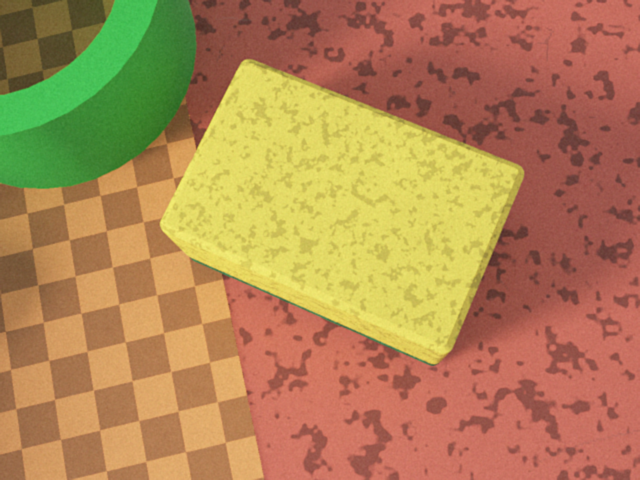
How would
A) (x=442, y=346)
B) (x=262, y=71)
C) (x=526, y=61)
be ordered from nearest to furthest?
1. (x=442, y=346)
2. (x=262, y=71)
3. (x=526, y=61)

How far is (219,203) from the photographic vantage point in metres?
0.225

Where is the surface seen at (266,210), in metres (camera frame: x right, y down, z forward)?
(-0.015, -0.008, 0.223)

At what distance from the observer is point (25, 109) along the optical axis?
0.227 meters

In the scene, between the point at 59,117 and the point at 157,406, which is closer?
the point at 59,117

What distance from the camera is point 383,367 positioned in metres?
0.252

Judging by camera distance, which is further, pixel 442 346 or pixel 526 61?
pixel 526 61

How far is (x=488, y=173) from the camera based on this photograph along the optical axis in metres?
0.222

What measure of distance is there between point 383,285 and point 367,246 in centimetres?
1.2

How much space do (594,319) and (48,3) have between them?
0.216 metres

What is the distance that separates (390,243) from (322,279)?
0.021 meters

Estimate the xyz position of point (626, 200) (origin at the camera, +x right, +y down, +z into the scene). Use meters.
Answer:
(0.098, -0.013, 0.260)

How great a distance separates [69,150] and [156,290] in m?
0.052

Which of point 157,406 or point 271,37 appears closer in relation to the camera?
point 157,406

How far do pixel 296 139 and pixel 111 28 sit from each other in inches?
2.44

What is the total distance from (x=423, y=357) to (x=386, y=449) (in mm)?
32

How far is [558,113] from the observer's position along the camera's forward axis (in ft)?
0.881

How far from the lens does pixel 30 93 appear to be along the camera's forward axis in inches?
8.99

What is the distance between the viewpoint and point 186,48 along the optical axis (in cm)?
26.8

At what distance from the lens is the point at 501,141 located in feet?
0.878

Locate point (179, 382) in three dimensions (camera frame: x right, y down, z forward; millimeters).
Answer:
(-44, 45, 255)

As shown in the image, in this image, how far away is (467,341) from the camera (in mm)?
253

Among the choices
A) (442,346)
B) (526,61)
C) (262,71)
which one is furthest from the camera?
(526,61)
